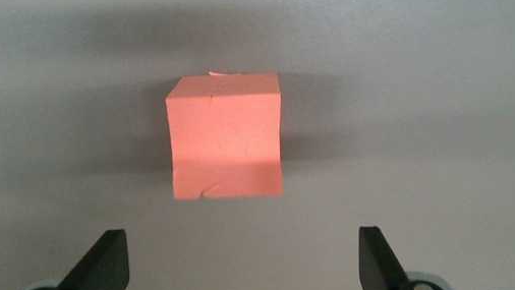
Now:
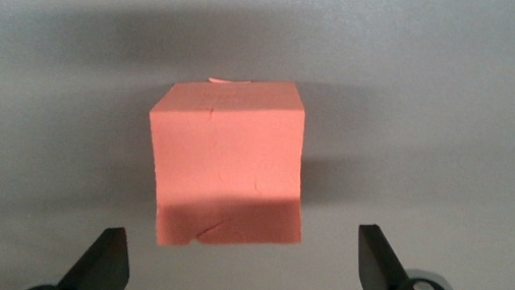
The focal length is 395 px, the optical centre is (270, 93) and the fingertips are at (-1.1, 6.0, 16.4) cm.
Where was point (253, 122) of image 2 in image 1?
[243, 104]
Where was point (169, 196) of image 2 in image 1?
[182, 162]
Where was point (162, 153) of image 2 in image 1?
[176, 129]
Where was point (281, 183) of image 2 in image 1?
[265, 149]
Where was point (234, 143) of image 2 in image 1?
[229, 120]
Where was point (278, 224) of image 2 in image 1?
[264, 181]
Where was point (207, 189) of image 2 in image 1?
[210, 156]
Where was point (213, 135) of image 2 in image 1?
[213, 115]
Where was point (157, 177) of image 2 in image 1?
[172, 147]
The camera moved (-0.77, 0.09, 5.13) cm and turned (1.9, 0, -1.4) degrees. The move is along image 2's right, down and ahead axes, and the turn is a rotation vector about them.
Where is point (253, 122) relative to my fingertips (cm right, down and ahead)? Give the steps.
Same point in image 1: (243, 104)
Lens distortion: small
With the camera's turn undone = (243, 104) rotated by (-1.9, 0, 1.4) degrees = (243, 116)
Shift in x = 243 - 253 = -10 px
Pixels from centre = 243 - 270 = -27 px
Depth = (focal length * move right - pixels from centre * move ahead) / shift = (395 * (-0.77) - (-27) * 5.13) / (-10) = (-304.15 - (-138.51)) / (-10) = -165.64 / (-10) = 16.6 cm
Right of the camera = (x - centre x) * depth / focal length = (253 - 270) * 16.6 / 395 = -0.7 cm
Down from the camera = (y - centre y) * depth / focal length = (122 - 93) * 16.6 / 395 = 1.2 cm
Offset = (right, down, depth) - fingertips = (-0.7, 1.2, 16.6) - (-1.1, 6.0, 16.4) = (0.4, -4.8, 0.2) cm
Would closing now pinch that exact spot? no
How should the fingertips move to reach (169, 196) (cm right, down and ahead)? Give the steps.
Same point in image 1: (182, 162)
Lens distortion: small
With the camera's turn undone = (182, 162) rotated by (-1.9, 0, 1.4) degrees = (180, 173)
Shift in y = 173 - 196 = -23 px
Pixels from centre = 173 - 93 = 80 px
Depth = (focal length * move down - pixels from centre * move ahead) / shift = (395 * 0.09 - 80 * 5.13) / (-23) = (35.55 - 410.4) / (-23) = -374.85 / (-23) = 16.3 cm
Right of the camera = (x - centre x) * depth / focal length = (169 - 270) * 16.3 / 395 = -4.2 cm
Down from the camera = (y - centre y) * depth / focal length = (196 - 93) * 16.3 / 395 = 4.3 cm
Offset = (right, down, depth) - fingertips = (-4.2, 4.3, 16.3) - (-1.1, 6.0, 16.4) = (-3.1, -1.7, -0.1) cm
Would closing now pinch that exact spot? maybe
